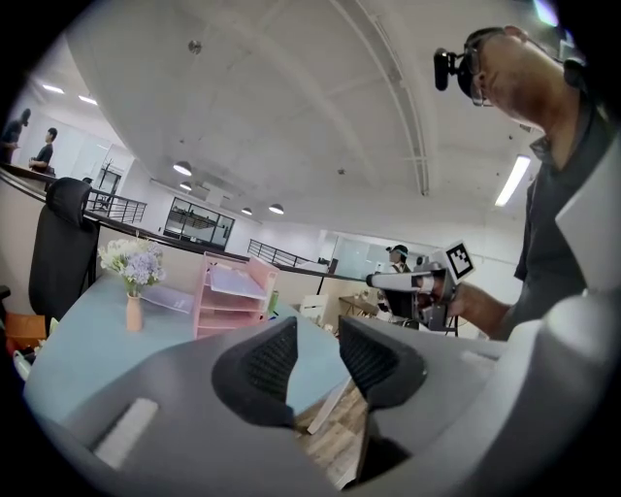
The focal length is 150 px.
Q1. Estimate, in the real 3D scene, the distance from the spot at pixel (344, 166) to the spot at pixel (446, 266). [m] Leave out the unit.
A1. 3.99

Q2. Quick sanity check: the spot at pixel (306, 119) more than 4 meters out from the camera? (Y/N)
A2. N

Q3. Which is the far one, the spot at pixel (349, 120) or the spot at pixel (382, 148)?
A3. spot at pixel (382, 148)

